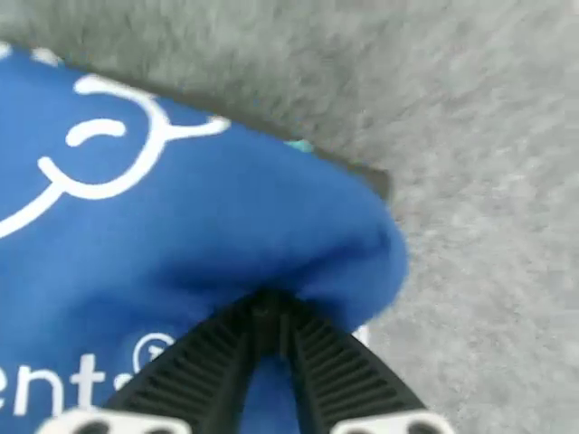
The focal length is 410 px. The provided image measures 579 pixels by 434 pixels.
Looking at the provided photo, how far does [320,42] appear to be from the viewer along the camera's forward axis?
165 mm

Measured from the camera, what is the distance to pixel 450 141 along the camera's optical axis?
0.19m

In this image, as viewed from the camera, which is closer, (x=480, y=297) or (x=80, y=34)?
(x=80, y=34)

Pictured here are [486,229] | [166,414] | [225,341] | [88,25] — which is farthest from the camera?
[486,229]

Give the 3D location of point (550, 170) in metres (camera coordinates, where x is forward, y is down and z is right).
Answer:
(0.200, -0.023, 0.123)

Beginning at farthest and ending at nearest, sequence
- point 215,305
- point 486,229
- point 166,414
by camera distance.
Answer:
point 486,229, point 215,305, point 166,414

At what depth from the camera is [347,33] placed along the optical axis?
16.7 centimetres

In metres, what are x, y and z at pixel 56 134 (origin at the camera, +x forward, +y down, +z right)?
(0.105, -0.021, -0.062)

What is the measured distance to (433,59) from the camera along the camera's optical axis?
17.9 centimetres

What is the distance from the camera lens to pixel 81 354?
11.1 centimetres

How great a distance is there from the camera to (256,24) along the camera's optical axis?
15.8 centimetres

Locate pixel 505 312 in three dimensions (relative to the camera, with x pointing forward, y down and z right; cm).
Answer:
(20.2, 4.7, 10.2)

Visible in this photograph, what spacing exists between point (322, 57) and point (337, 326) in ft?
0.37

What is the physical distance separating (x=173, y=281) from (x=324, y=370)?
5.2 centimetres

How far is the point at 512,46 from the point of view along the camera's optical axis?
188 mm

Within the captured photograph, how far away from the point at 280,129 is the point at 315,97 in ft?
0.07

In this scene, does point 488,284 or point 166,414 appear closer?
point 166,414

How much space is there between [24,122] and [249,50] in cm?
8.5

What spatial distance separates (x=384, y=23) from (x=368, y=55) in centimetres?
1.5

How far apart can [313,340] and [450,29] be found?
15.1 cm

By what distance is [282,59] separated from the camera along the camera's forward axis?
0.16 metres

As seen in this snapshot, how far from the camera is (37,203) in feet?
0.35

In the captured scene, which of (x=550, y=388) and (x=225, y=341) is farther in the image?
(x=550, y=388)
